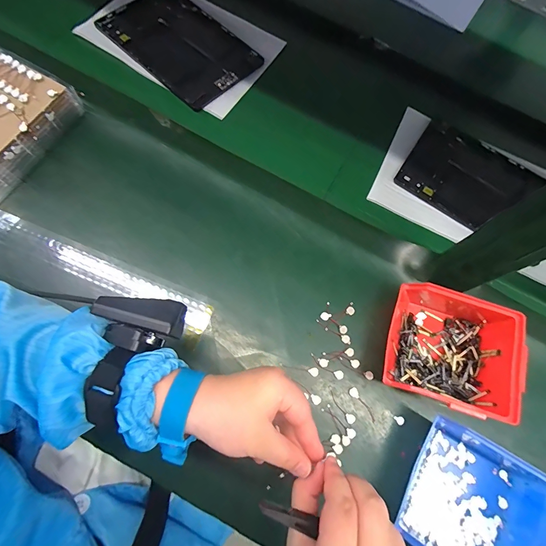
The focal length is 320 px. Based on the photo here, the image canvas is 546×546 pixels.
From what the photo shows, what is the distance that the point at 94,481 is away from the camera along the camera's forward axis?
1.206 feet

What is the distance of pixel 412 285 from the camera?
1.210 ft

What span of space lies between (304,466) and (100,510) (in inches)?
10.80

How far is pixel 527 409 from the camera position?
0.406 metres

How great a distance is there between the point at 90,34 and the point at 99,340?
552 mm

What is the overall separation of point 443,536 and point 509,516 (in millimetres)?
77

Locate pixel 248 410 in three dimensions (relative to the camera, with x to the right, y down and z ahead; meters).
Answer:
(-0.018, 0.100, 0.231)

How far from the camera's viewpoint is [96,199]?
0.475 meters

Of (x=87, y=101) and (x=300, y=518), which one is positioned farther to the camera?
(x=87, y=101)

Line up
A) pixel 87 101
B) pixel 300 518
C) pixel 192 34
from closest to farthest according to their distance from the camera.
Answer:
1. pixel 300 518
2. pixel 87 101
3. pixel 192 34

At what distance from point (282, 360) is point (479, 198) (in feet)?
1.263

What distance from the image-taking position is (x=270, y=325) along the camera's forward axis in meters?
0.403

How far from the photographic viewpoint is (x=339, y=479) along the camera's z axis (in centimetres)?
22.8

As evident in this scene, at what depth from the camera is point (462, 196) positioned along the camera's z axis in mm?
480

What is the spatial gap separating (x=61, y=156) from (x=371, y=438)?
54.4cm

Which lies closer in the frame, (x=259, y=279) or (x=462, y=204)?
(x=259, y=279)

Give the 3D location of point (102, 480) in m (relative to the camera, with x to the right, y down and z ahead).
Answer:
(-0.201, 0.244, 0.374)

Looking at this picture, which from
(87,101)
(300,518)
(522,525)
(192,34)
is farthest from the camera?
(192,34)

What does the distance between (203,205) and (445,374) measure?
0.383 m

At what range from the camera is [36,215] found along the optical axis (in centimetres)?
45.2

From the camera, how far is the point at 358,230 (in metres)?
0.434

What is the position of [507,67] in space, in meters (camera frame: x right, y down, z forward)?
(0.530, -0.466, 0.720)

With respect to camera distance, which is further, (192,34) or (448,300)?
(192,34)
